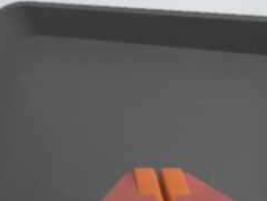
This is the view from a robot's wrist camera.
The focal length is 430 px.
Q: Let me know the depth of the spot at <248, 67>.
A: Estimated at 30.0 cm.
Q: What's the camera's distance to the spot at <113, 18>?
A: Around 30.3 cm.
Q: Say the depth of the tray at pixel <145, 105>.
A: Looks like 29.8 cm.
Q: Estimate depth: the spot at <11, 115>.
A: It's 31.1 cm away.
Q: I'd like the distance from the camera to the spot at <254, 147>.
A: 27.3 cm from the camera.
